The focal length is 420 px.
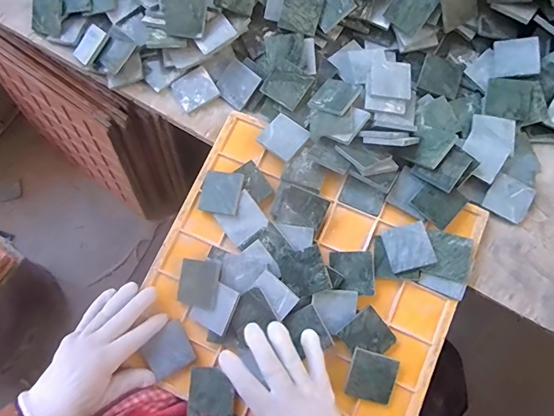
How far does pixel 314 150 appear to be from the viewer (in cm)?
49.4

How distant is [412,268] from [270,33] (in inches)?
13.76

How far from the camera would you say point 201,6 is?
20.70 inches

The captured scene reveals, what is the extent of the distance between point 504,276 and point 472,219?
0.07m

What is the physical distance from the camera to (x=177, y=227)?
500 mm

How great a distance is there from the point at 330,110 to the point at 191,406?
36.9 cm

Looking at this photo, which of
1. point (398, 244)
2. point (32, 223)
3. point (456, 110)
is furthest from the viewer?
point (32, 223)

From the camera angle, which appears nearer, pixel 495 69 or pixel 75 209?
pixel 495 69

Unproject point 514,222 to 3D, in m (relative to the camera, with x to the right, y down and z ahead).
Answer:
(0.272, 0.016, 0.478)

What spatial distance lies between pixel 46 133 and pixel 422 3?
86.5cm

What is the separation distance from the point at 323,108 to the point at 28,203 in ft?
2.90

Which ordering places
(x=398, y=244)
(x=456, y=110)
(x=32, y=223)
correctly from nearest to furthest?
(x=398, y=244), (x=456, y=110), (x=32, y=223)

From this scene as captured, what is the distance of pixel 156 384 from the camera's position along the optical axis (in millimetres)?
447

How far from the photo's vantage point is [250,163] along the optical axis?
1.660 ft

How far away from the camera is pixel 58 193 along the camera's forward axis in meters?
1.07

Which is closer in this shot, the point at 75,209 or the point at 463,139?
the point at 463,139

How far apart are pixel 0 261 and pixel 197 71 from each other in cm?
37.8

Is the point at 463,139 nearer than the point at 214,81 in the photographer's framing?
Yes

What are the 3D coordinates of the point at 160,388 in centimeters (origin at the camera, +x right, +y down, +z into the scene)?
(-12.5, 19.4, 44.8)

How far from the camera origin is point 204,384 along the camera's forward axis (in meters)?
0.45

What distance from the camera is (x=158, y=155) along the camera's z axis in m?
0.79

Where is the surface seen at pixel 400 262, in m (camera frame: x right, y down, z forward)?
(0.135, 0.059, 0.455)

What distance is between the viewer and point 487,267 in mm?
470
